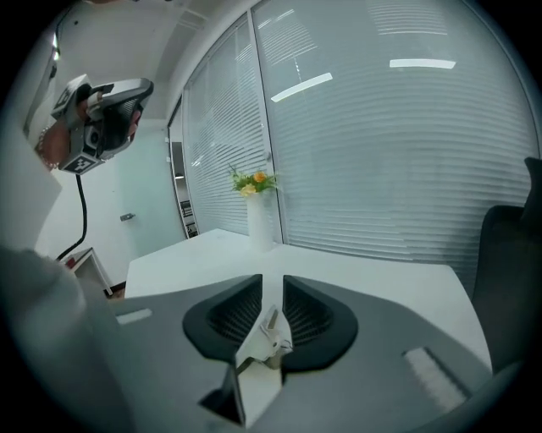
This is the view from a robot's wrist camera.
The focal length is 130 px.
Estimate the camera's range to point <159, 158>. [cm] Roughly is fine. 157 centimeters
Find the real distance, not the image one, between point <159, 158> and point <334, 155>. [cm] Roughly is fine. 244 centimeters
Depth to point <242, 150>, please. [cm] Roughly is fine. 59 centimeters
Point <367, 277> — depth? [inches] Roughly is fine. 11 inches
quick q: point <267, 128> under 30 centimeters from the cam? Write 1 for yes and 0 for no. 0
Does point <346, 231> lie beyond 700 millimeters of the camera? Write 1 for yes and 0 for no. 0
